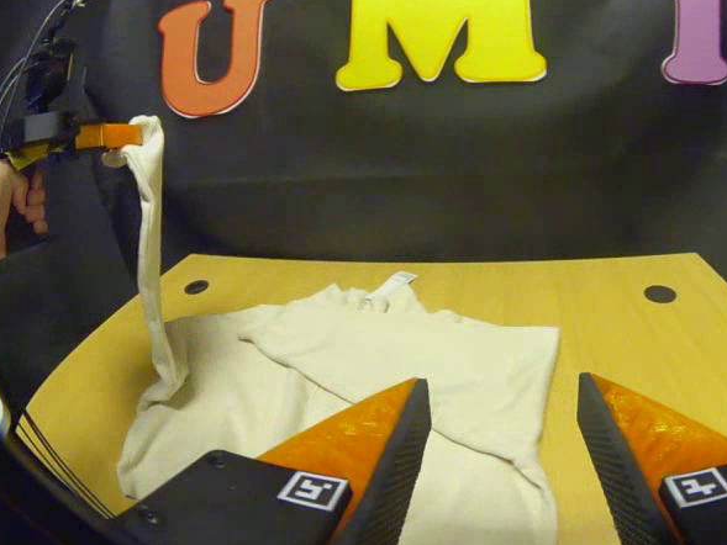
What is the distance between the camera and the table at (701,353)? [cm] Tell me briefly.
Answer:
Close to 35.5 cm.
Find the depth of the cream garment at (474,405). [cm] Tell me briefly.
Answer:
Close to 39.1 cm.
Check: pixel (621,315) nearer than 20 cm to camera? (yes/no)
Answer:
no
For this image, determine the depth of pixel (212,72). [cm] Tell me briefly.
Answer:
Approximately 71.0 cm.
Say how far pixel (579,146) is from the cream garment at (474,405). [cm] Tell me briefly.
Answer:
Roughly 51.9 cm in a straight line.
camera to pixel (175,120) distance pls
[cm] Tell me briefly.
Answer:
Depth: 78.7 cm.
